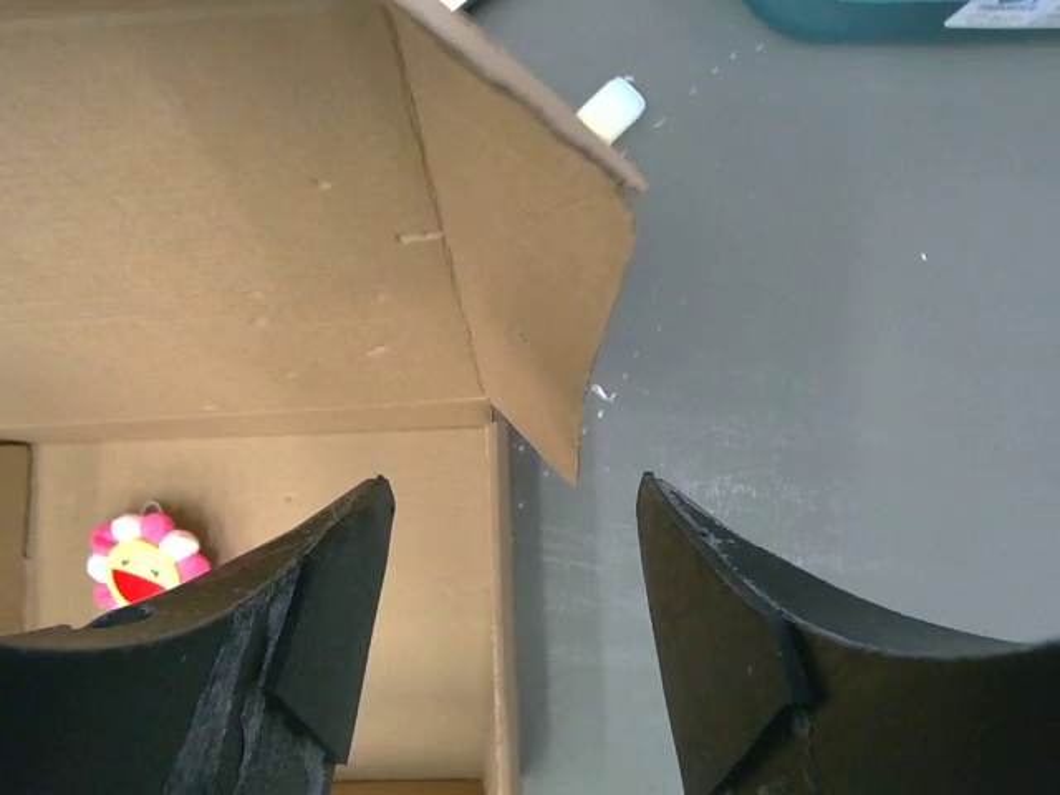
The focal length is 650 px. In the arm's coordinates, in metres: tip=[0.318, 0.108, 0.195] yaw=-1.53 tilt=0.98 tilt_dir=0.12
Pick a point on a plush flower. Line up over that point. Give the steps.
Plush flower: at (141, 558)
Going straight down, the gripper lands at: (559, 478)
Offset right in the picture ≈ -0.201 m
Offset up in the picture ≈ -0.041 m
Picture right, in the arm's axes = (cos(yaw), sin(yaw)) = (cos(-1.53), sin(-1.53)) = (0.041, -0.999)
Picture up, in the arm's axes = (-sin(yaw), cos(yaw)) = (0.999, 0.041)
Move = offset right · picture right + offset up · picture up = -0.201 · (0.041, -0.999) + (-0.041) · (0.999, 0.041) = (-0.049, 0.199) m
Goal = tip + move = (0.318, 0.108) + (-0.049, 0.199) = (0.269, 0.307) m
Length of the move = √((-0.049)² + 0.199²) = 0.205 m
Lined up before the move (within 0.02 m)? 0.205 ≥ 0.02, so no
